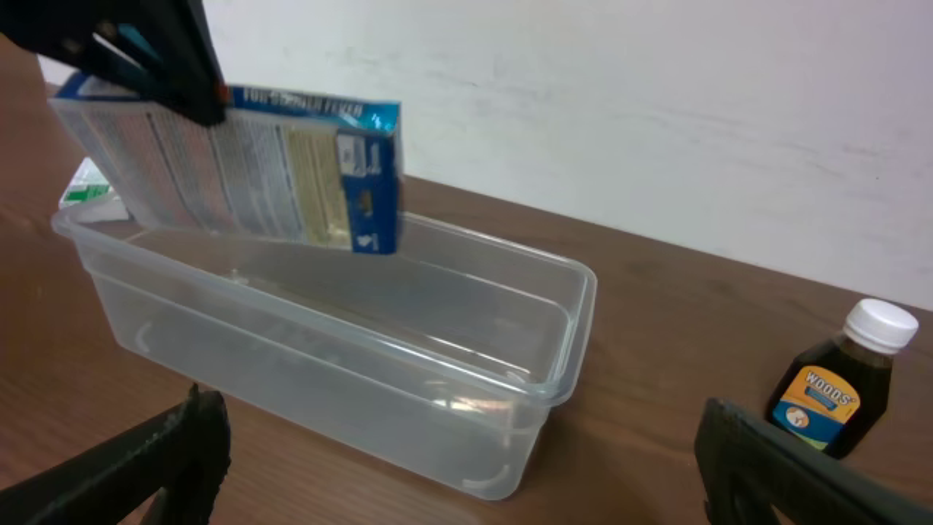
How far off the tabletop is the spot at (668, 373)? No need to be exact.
0 centimeters

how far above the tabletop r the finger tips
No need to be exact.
17 centimeters

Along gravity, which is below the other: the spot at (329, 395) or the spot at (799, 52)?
the spot at (329, 395)

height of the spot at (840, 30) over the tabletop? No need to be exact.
25 centimeters

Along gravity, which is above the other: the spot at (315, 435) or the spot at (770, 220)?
the spot at (770, 220)

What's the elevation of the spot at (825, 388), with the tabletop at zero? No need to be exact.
6 centimeters

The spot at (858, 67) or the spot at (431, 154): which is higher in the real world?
the spot at (858, 67)

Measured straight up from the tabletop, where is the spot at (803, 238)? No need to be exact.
5 centimeters

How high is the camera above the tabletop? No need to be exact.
24 centimeters

